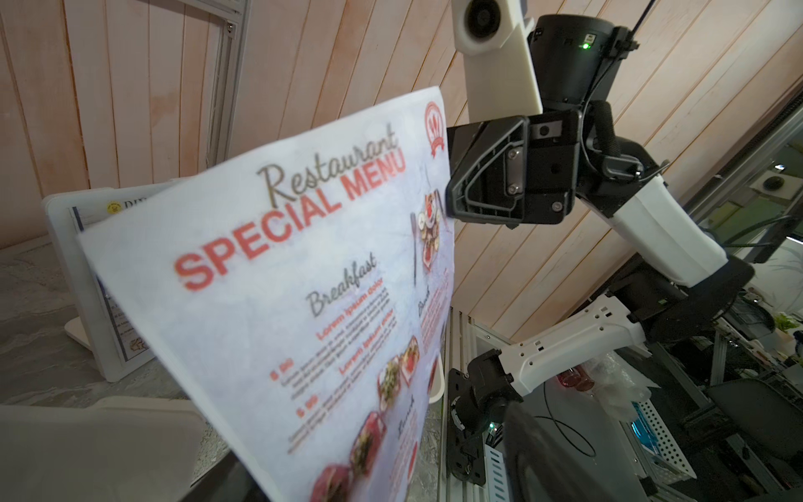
To be in line with the white plastic menu holder at <277, 272>, the fingertips should slide 0.022 metres left.
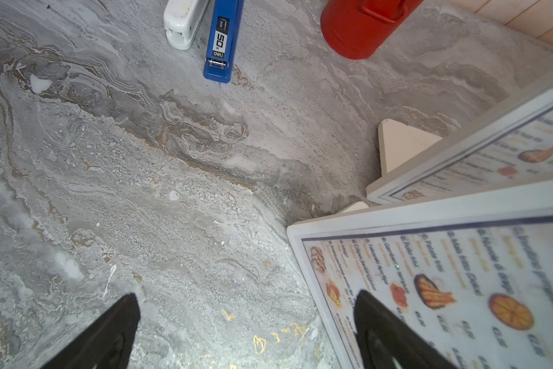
To be in line with the menu at <471, 282>, the fingertips should slide 0.104 metres right.
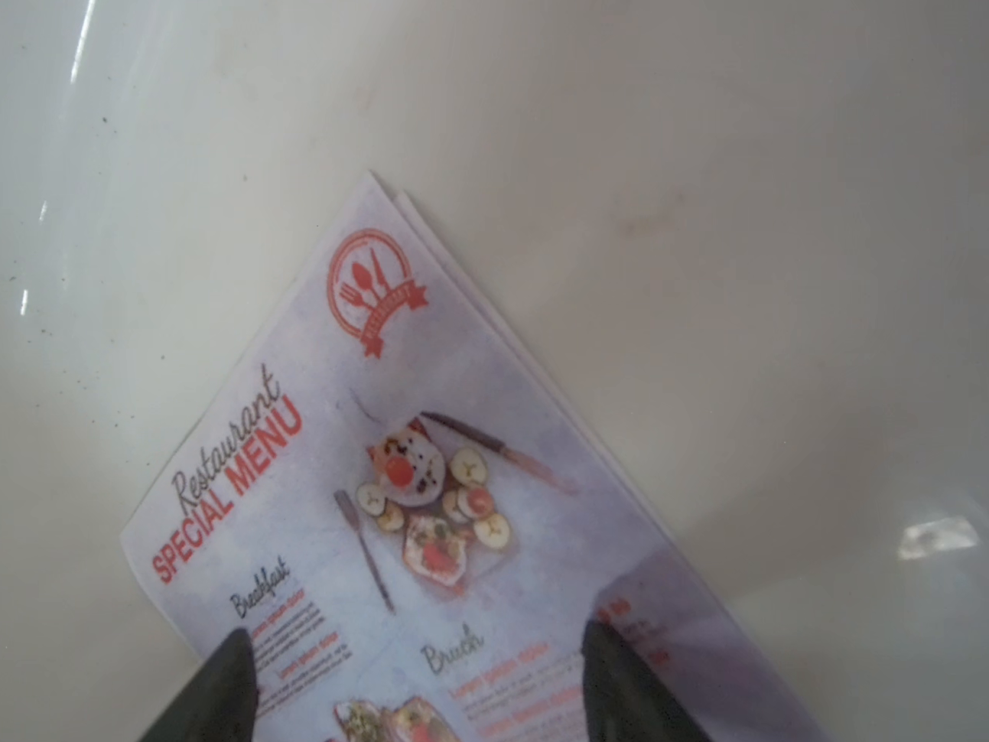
To be in line with the menu at <385, 510>, the fingertips should slide 0.010 metres left.
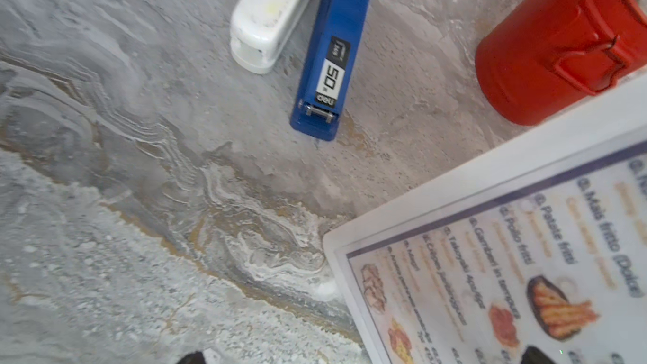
To be in line with the red pencil cup at <576, 36>, the fingertips should slide 0.139 metres right.
